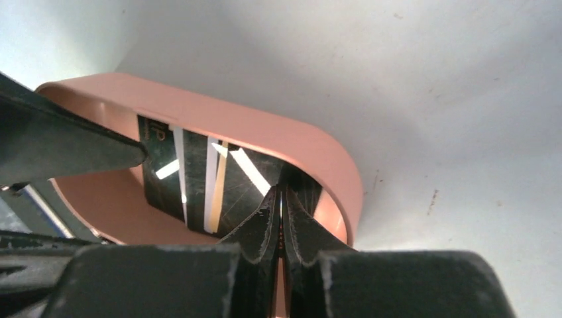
Please identify which of the spot at column 293, row 242 and the credit cards at column 197, row 173 is nearest the camera. the spot at column 293, row 242
Please identify which of the spot at column 354, row 293 and the pink tray at column 265, row 129 is nearest the camera. the spot at column 354, row 293
Please identify which of the spot at column 305, row 118 and the spot at column 476, row 144 is nearest the camera. the spot at column 476, row 144
Find out if the spot at column 255, row 71 is farther than 6 cm from the camera
(yes/no) yes
What's the distance from my viewpoint to the spot at column 358, row 107? (Unit: centimeters) approx. 13 cm
Roughly how far is the credit cards at column 197, row 173 from the pink tray at column 265, row 129 in the actual scene? (Unit: centimeters) approx. 7 cm
